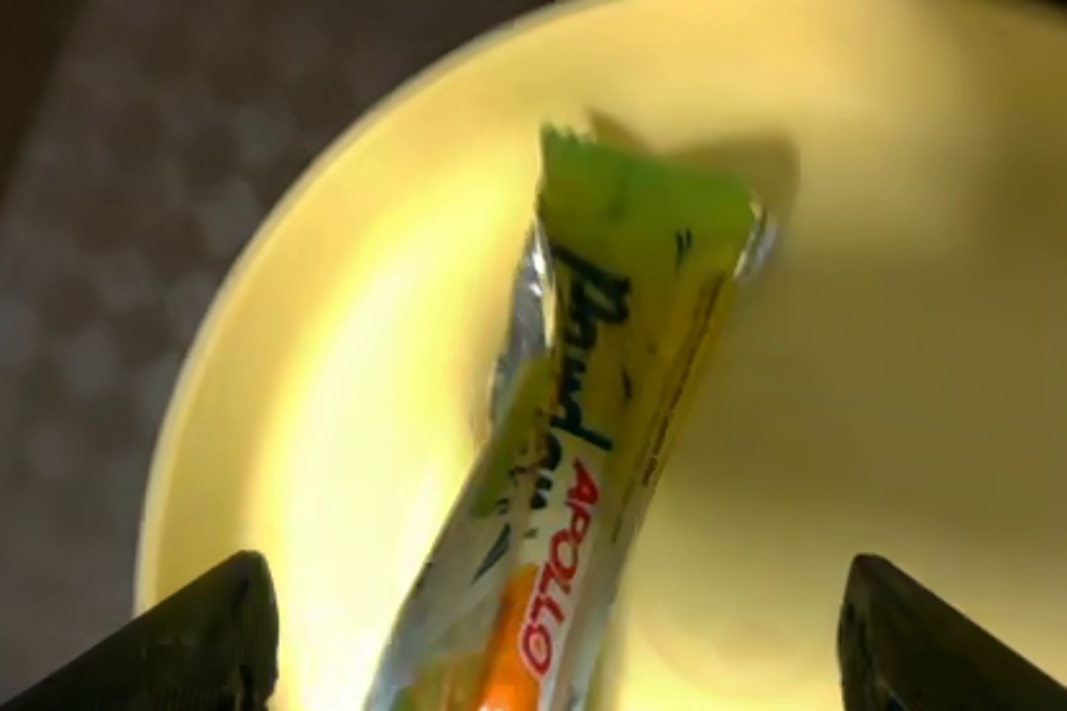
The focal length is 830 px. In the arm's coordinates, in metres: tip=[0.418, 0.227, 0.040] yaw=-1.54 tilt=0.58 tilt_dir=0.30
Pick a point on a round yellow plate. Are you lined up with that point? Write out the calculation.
Round yellow plate: pixel (1017, 328)
Where the gripper would land: (574, 592)
Error right in the picture ≈ 0.066 m
Error up in the picture ≈ 0.039 m
Picture right, in the arm's axes = (cos(yaw), sin(yaw)) = (cos(-1.54), sin(-1.54)) = (0.031, -1.000)
Picture up, in the arm's axes = (-sin(yaw), cos(yaw)) = (1.000, 0.031)
Move = error right × picture right + error up × picture up = 0.066 × (0.031, -1.000) + 0.039 × (1.000, 0.031) = (0.041, -0.065) m
New position = tip + move = (0.418, 0.227) + (0.041, -0.065) = (0.459, 0.162) m
Length of the move = √(0.041² + (-0.065)²) = 0.077 m
Lined up (within 0.02 m)? 0.077 ≥ 0.02, so no
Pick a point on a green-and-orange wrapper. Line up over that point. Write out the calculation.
Green-and-orange wrapper: pixel (594, 430)
Where the gripper would land: (574, 592)
Error right in the picture ≈ 0.003 m
Error up in the picture ≈ 0.023 m
Picture right, in the arm's axes = (cos(yaw), sin(yaw)) = (cos(-1.54), sin(-1.54)) = (0.031, -1.000)
Picture up, in the arm's axes = (-sin(yaw), cos(yaw)) = (1.000, 0.031)
Move = error right × picture right + error up × picture up = 0.003 × (0.031, -1.000) + 0.023 × (1.000, 0.031) = (0.023, -0.002) m
New position = tip + move = (0.418, 0.227) + (0.023, -0.002) = (0.441, 0.225) m
Length of the move = √(0.023² + (-0.002)²) = 0.023 m
Lined up before moving (within 0.02 m)? 0.023 ≥ 0.02, so no
